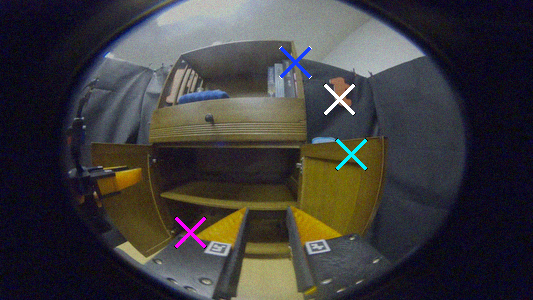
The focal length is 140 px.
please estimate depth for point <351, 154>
That's 15.2 cm.
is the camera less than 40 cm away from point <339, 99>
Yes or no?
no
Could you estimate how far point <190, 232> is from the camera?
Estimated at 45.1 cm.
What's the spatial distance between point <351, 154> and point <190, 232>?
Straight line: 70.4 cm.
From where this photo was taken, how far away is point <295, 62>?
Roughly 43.3 cm from the viewpoint.
